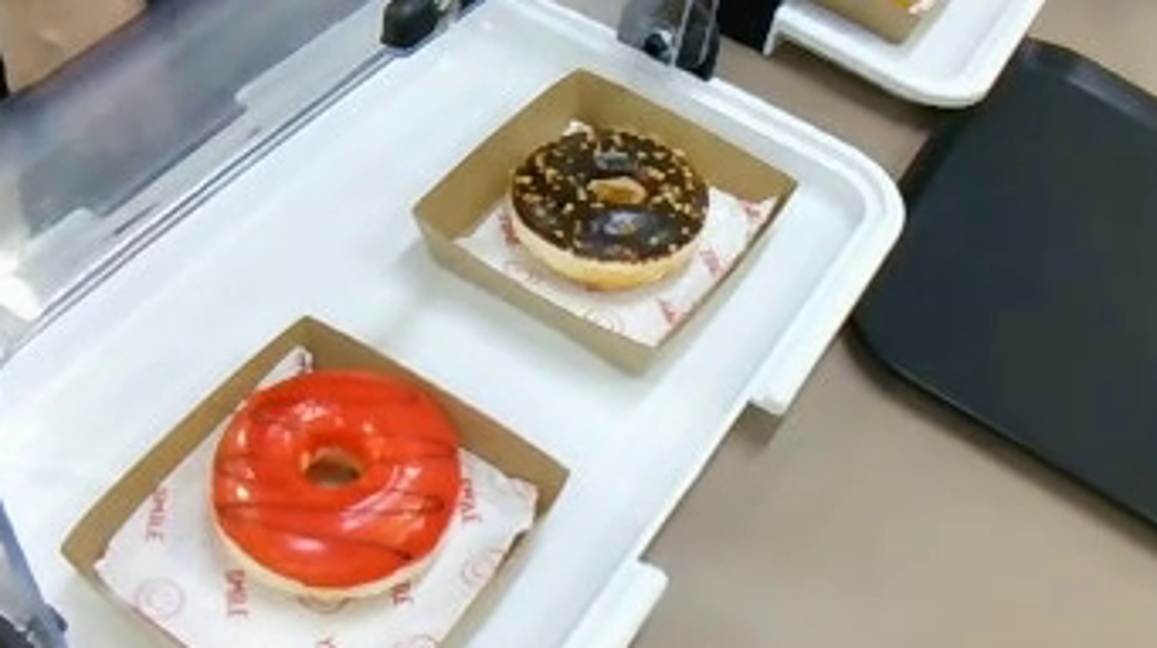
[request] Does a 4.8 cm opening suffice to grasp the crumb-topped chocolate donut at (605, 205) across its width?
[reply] No.
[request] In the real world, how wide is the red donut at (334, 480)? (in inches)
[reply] 3.6
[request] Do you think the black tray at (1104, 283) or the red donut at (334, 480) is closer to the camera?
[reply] red donut
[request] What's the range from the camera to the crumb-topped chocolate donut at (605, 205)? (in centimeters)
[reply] 56.3
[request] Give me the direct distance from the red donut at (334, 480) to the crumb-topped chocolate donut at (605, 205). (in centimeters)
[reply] 19.5
